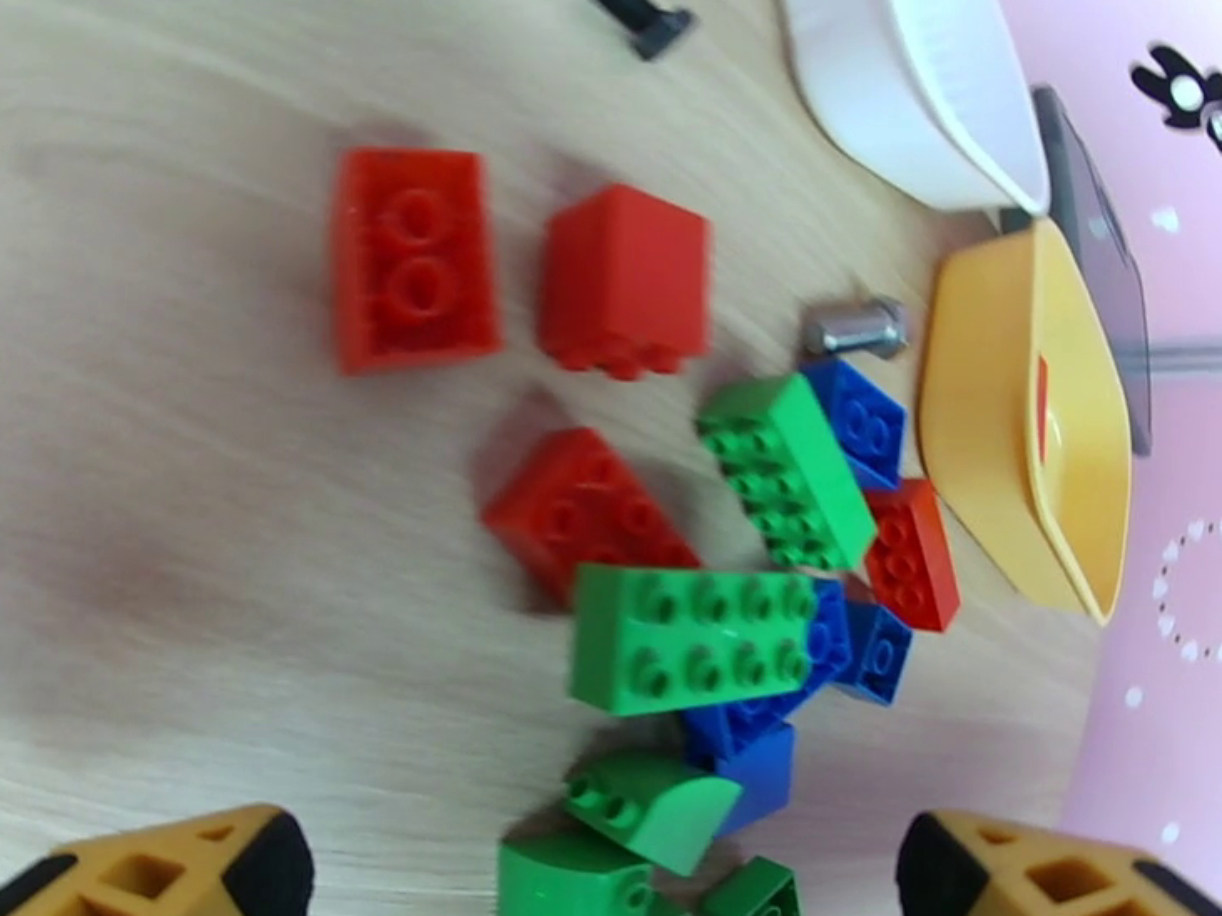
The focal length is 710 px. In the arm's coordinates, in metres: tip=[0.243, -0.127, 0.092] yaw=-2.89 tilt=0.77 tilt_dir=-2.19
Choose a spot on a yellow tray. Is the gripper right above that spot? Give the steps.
Yellow tray: pixel (1022, 410)
Where the gripper would land: (392, 712)
Offset right in the image ≈ 0.223 m
Offset up in the image ≈ 0.089 m
Image right, in the arm's axes = (cos(yaw), sin(yaw)) = (cos(-2.89), sin(-2.89)) = (-0.969, -0.249)
Image up, in the arm's axes = (-sin(yaw), cos(yaw)) = (0.249, -0.969)
Move = offset right × image right + offset up × image up = 0.223 × (-0.969, -0.249) + 0.089 × (0.249, -0.969) = (-0.194, -0.142) m
Goal = tip + move = (0.243, -0.127) + (-0.194, -0.142) = (0.049, -0.269) m
Length of the move = √((-0.194)² + (-0.142)²) = 0.240 m
Lined up (within 0.02 m)? 0.240 ≥ 0.02, so no
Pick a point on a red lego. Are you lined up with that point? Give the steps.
Red lego: pixel (415, 293)
Where the gripper would land: (392, 712)
Offset right in the image ≈ -0.002 m
Offset up in the image ≈ 0.094 m
Image right, in the arm's axes = (cos(yaw), sin(yaw)) = (cos(-2.89), sin(-2.89)) = (-0.969, -0.249)
Image up, in the arm's axes = (-sin(yaw), cos(yaw)) = (0.249, -0.969)
Move = offset right × image right + offset up × image up = -0.002 × (-0.969, -0.249) + 0.094 × (0.249, -0.969) = (0.025, -0.091) m
Goal = tip + move = (0.243, -0.127) + (0.025, -0.091) = (0.268, -0.218) m
Length of the move = √(0.025² + (-0.091)²) = 0.094 m
Lined up (within 0.02 m)? 0.094 ≥ 0.02, so no
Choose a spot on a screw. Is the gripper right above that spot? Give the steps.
Screw: pixel (651, 25)
Where the gripper would land: (392, 712)
Offset right in the image ≈ 0.067 m
Offset up in the image ≈ 0.203 m
Image right, in the arm's axes = (cos(yaw), sin(yaw)) = (cos(-2.89), sin(-2.89)) = (-0.969, -0.249)
Image up, in the arm's axes = (-sin(yaw), cos(yaw)) = (0.249, -0.969)
Move = offset right × image right + offset up × image up = 0.067 × (-0.969, -0.249) + 0.203 × (0.249, -0.969) = (-0.014, -0.213) m
Goal = tip + move = (0.243, -0.127) + (-0.014, -0.213) = (0.229, -0.340) m
Length of the move = √((-0.014)² + (-0.213)²) = 0.213 m
Lined up (within 0.02 m)? 0.213 ≥ 0.02, so no
